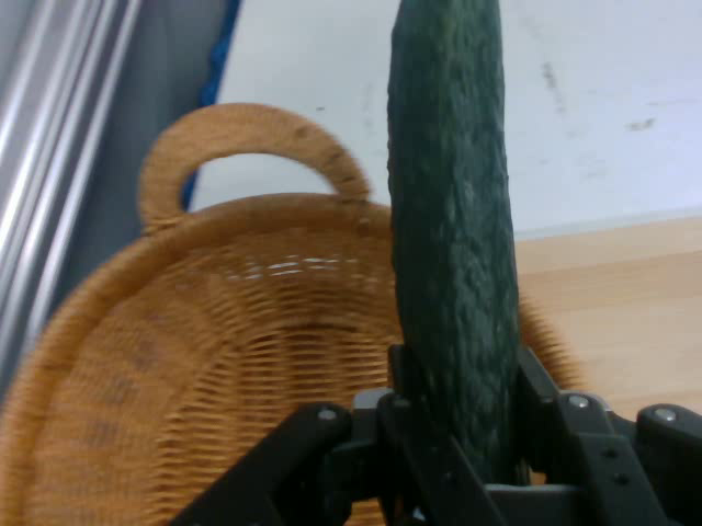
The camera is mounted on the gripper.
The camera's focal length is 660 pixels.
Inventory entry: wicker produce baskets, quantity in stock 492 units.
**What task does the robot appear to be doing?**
Moving a cucumber with a gripper

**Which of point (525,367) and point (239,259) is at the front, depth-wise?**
point (525,367)

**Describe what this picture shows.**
A black gripper holds a long dark green cucumber above a round brown wicker basket with a looped handle, with a white surface and light wood behind it.

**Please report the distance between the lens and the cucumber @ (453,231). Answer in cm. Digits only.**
14.1

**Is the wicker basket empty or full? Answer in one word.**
Empty

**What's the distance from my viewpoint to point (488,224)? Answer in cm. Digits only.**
14.5

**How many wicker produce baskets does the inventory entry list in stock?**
The entry lists 492 units in stock.

